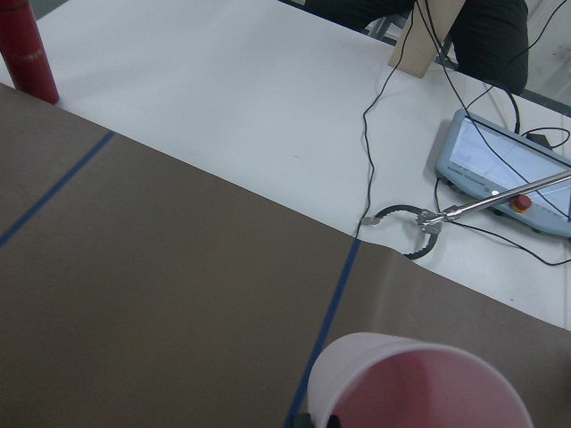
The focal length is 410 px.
<question>Which is at less depth: the spot at pixel (221, 111) or the spot at pixel (480, 111)?</question>
<answer>spot at pixel (221, 111)</answer>
<question>Could you estimate how far the spot at pixel (144, 167) is from the camera? In meters, please. A rough figure will do. Leave out the unit.</question>
<answer>0.59</answer>
<question>whether the spot at pixel (287, 92) is farther from the viewer than the spot at pixel (252, 171)
Reply YES or NO.</question>
<answer>YES.</answer>
<question>how far between the spot at pixel (144, 167) and the spot at pixel (480, 111)
In meters, please. A rough figure will do. Leave out the unit.</question>
<answer>0.80</answer>
